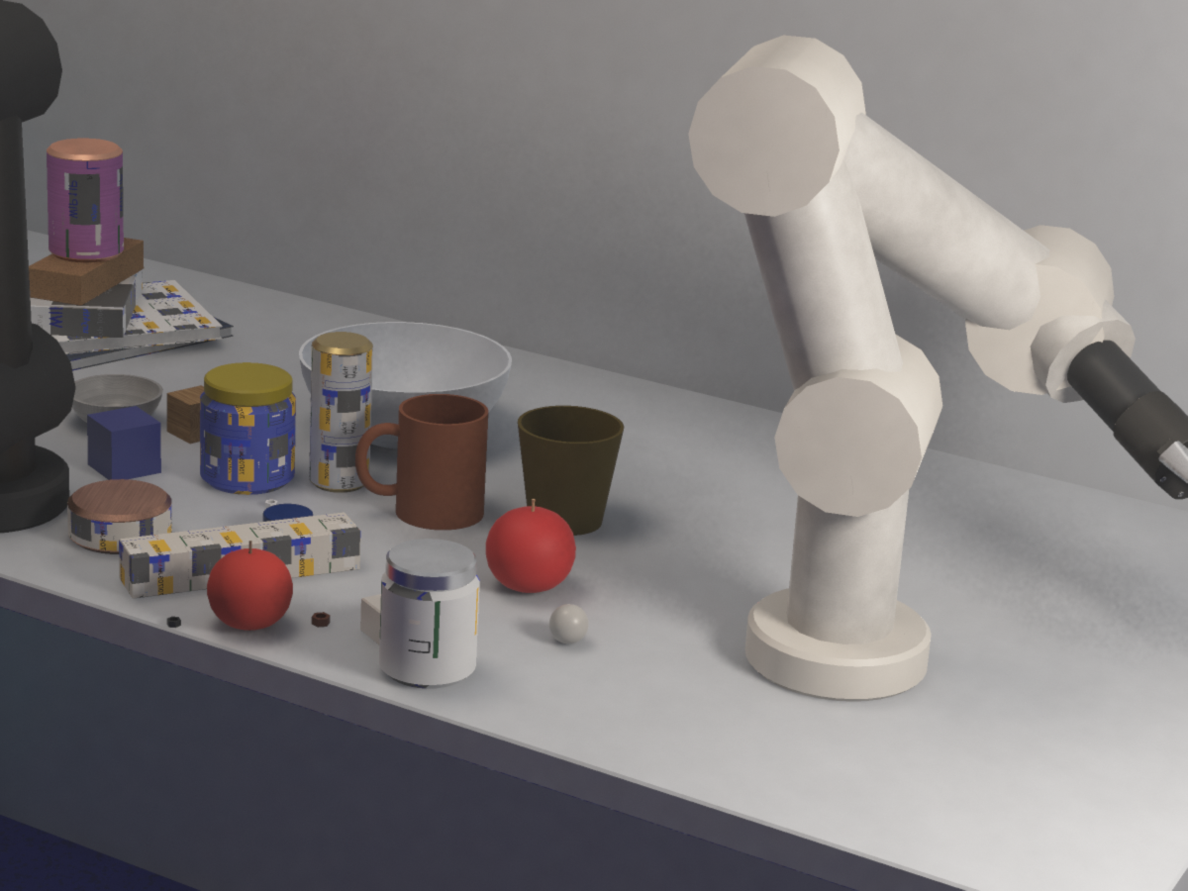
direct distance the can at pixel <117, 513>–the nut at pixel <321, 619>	0.22 m
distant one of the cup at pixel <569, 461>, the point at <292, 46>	the point at <292, 46>
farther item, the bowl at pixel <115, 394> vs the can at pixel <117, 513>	the bowl
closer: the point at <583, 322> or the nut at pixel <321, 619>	the nut at pixel <321, 619>
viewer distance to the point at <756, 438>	2.37 m
